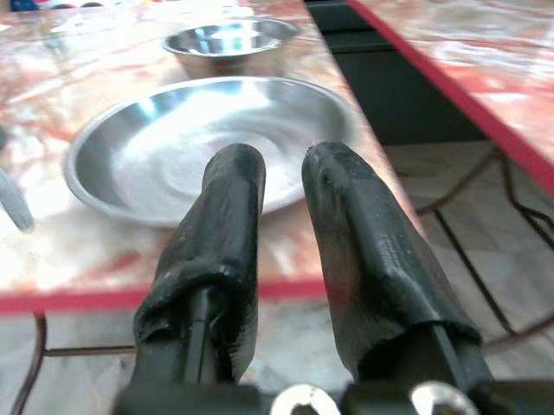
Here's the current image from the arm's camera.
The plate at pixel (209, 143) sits two hundred seventy-five millimetres from the camera.
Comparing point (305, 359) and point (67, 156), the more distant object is point (305, 359).
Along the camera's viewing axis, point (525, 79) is three hundred twenty-one millimetres out.
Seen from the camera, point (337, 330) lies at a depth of eighty-three millimetres.
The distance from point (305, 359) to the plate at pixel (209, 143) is seven hundred seventy-two millimetres.
